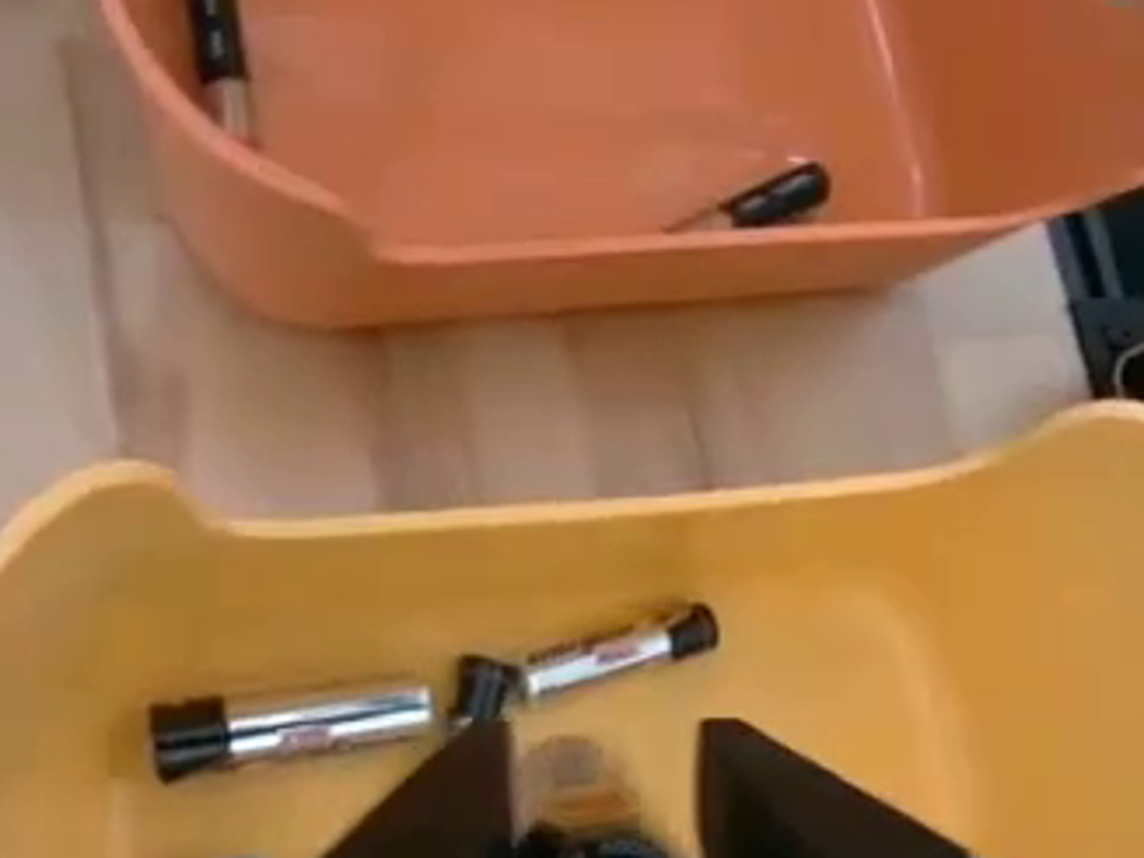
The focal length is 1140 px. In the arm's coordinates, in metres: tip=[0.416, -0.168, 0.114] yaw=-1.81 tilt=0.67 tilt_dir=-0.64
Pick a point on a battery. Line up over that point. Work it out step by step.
Battery: pixel (215, 730)
Spot straight below the gripper: (383, 827)
Error right in the image ≈ -0.033 m
Error up in the image ≈ 0.016 m
Image right, in the arm's axes = (cos(yaw), sin(yaw)) = (cos(-1.81), sin(-1.81)) = (-0.237, -0.972)
Image up, in the arm's axes = (-sin(yaw), cos(yaw)) = (0.972, -0.237)
Move = error right × image right + error up × image up = -0.033 × (-0.237, -0.972) + 0.016 × (0.972, -0.237) = (0.023, 0.028) m
Target = tip + move = (0.416, -0.168) + (0.023, 0.028) = (0.439, -0.140) m
Length of the move = √(0.023² + 0.028²) = 0.036 m
Lined up to begin with (within 0.02 m)? 0.036 ≥ 0.02, so no
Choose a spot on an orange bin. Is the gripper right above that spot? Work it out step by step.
Orange bin: pixel (526, 92)
Spot straight below the gripper: (383, 827)
Error right in the image ≈ 0.026 m
Error up in the image ≈ 0.163 m
Image right, in the arm's axes = (cos(yaw), sin(yaw)) = (cos(-1.81), sin(-1.81)) = (-0.237, -0.972)
Image up, in the arm's axes = (-sin(yaw), cos(yaw)) = (0.972, -0.237)
Move = error right × image right + error up × image up = 0.026 × (-0.237, -0.972) + 0.163 × (0.972, -0.237) = (0.152, -0.064) m
Target = tip + move = (0.416, -0.168) + (0.152, -0.064) = (0.568, -0.232) m
Length of the move = √(0.152² + (-0.064)²) = 0.165 m
Lined up (within 0.02 m)? 0.165 ≥ 0.02, so no
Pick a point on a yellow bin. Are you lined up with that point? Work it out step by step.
Yellow bin: pixel (977, 607)
Spot straight below the gripper: (383, 827)
Error right in the image ≈ 0.120 m
Error up in the image ≈ 0.045 m
Image right, in the arm's axes = (cos(yaw), sin(yaw)) = (cos(-1.81), sin(-1.81)) = (-0.237, -0.972)
Image up, in the arm's axes = (-sin(yaw), cos(yaw)) = (0.972, -0.237)
Move = error right × image right + error up × image up = 0.120 × (-0.237, -0.972) + 0.045 × (0.972, -0.237) = (0.015, -0.127) m
Target = tip + move = (0.416, -0.168) + (0.015, -0.127) = (0.431, -0.295) m
Length of the move = √(0.015² + (-0.127)²) = 0.128 m
Lined up (within 0.02 m)? 0.128 ≥ 0.02, so no
